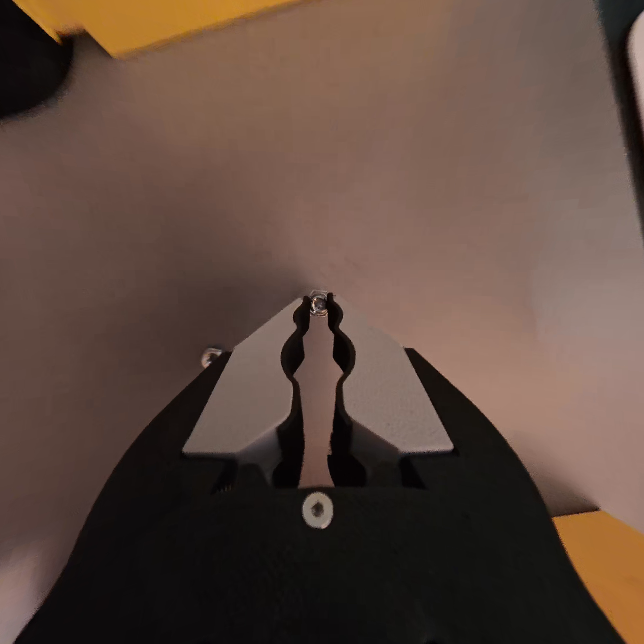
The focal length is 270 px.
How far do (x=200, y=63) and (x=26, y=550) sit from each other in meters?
0.394

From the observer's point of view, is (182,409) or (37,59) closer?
(182,409)

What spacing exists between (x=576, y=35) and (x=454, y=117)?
0.335 ft

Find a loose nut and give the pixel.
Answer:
[210,356]

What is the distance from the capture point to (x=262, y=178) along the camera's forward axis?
198 mm

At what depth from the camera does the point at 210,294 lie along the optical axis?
20.4 cm

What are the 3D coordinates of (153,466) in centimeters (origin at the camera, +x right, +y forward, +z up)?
(-3.8, 6.1, -3.3)

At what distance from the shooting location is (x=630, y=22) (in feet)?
0.631

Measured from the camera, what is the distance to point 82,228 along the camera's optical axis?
199mm

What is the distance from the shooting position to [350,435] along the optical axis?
0.232ft

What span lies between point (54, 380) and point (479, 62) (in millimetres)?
393

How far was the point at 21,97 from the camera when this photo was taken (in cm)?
18.5

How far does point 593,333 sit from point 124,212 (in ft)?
1.199

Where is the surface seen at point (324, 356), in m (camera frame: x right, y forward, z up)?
(0.002, 0.208, -0.026)

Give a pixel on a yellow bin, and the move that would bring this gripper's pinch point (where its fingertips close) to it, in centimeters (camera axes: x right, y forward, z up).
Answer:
(181, 24), offset (-9.2, 2.7, 18.5)

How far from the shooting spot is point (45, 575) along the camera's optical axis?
0.215 m

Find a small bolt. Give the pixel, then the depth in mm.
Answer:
[318,306], 169 mm

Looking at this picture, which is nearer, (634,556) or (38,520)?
(634,556)

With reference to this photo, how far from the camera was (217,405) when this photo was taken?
7.5 cm

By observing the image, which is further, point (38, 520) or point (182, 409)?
point (38, 520)
